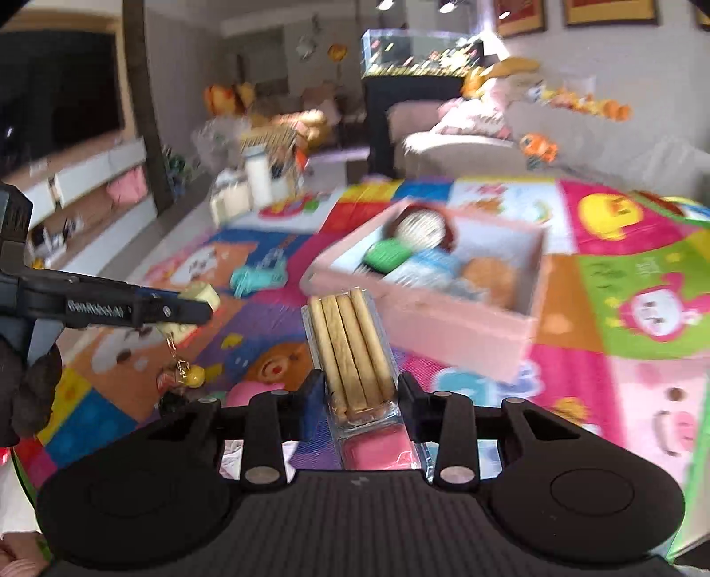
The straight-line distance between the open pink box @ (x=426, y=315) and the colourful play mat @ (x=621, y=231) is thirty-nine centimetres.
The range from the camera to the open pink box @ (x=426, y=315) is twenty-five centimetres.
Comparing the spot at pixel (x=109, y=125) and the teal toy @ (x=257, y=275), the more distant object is the spot at pixel (x=109, y=125).
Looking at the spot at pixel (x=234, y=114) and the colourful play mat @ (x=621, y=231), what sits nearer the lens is the colourful play mat @ (x=621, y=231).
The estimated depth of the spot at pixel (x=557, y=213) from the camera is forty-five centimetres.
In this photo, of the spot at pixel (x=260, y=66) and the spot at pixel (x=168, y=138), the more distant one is the spot at pixel (x=260, y=66).
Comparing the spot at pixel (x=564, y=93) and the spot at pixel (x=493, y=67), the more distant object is the spot at pixel (x=493, y=67).
